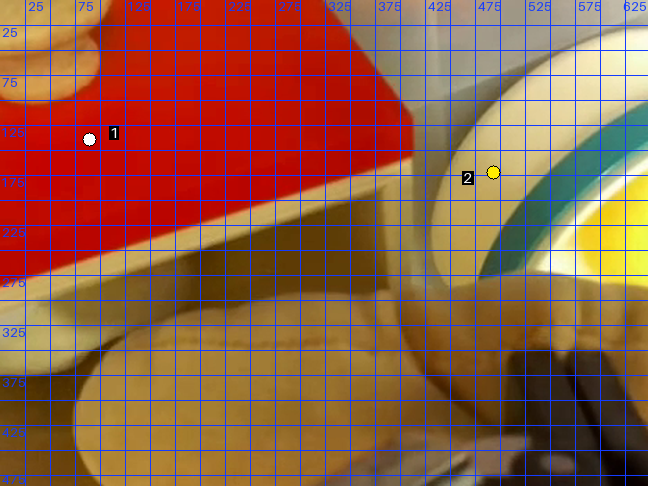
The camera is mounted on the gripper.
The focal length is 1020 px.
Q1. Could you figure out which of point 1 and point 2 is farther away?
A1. point 2

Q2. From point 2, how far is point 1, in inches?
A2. ~6.4in

